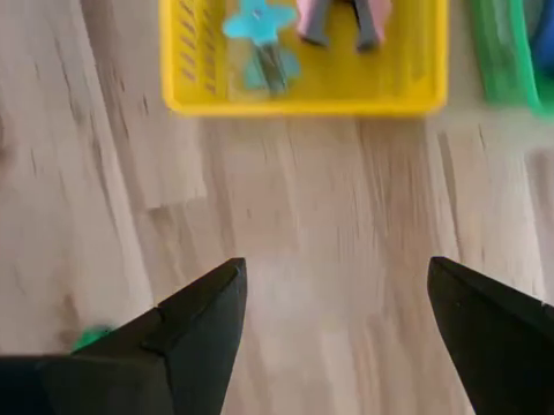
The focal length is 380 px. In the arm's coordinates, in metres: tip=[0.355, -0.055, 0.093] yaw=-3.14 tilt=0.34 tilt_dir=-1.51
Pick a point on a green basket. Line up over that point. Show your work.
Green basket: pixel (515, 85)
Where the gripper would land: (330, 237)
Offset right in the image ≈ 0.080 m
Offset up in the image ≈ 0.072 m
Image right, in the arm's axes = (cos(yaw), sin(yaw)) = (cos(-3.14), sin(-3.14)) = (-1.000, -0.002)
Image up, in the arm's axes = (-sin(yaw), cos(yaw)) = (0.002, -1.000)
Move = offset right * image right + offset up * image up = 0.080 * (-1.000, -0.002) + 0.072 * (0.002, -1.000) = (-0.080, -0.072) m
Target = tip + move = (0.355, -0.055) + (-0.080, -0.072) = (0.275, -0.127) m
Distance to move = sqrt((-0.080)^2 + (-0.072)^2) = 0.108 m
Lined up already (within 0.02 m)? 0.108 >= 0.02, so no
